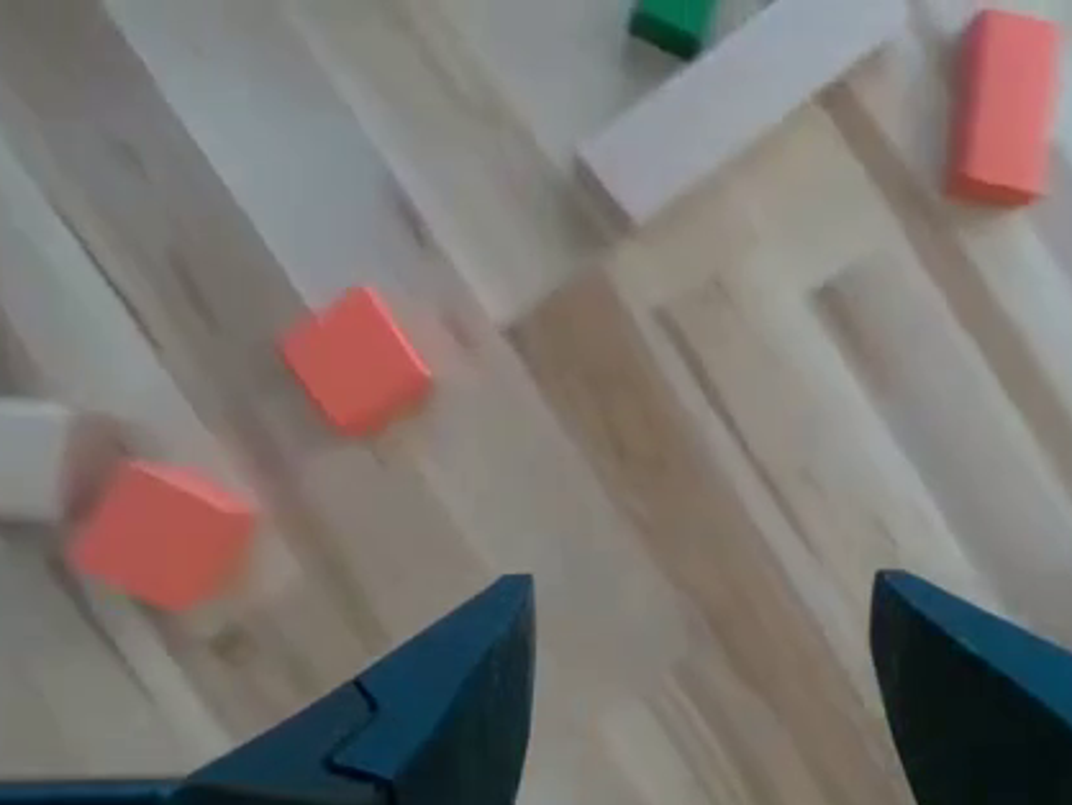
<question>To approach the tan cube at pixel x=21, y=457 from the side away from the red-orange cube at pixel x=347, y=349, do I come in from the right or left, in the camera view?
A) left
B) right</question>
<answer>A</answer>
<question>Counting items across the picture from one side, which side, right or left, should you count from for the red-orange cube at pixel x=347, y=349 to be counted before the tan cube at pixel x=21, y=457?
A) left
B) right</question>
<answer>B</answer>
